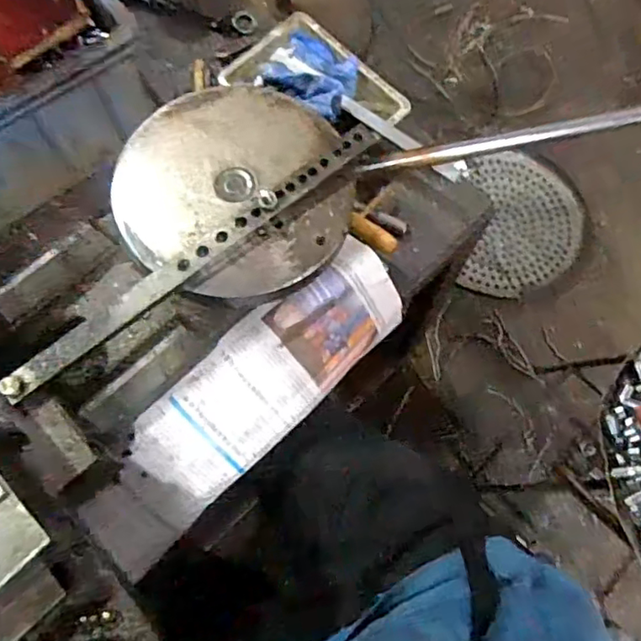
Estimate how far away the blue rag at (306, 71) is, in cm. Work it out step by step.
Edges: (272, 54), (354, 95)
Physical span: about 9.5 cm
Span in the image = sqrt((354 - 272)^2 + (95 - 54)^2) = 92 px
Focal length: about 600 px
Depth = focal length * physical span / span in the image = 600 * 9.5 / 92 = 62.0 cm
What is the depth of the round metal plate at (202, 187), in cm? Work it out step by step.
Edges: (110, 190), (354, 190)
Physical span: about 19.6 cm
Span in the image = 354 - 110 = 244 px
Depth = focal length * physical span / span in the image = 600 * 19.6 / 244 = 48.2 cm
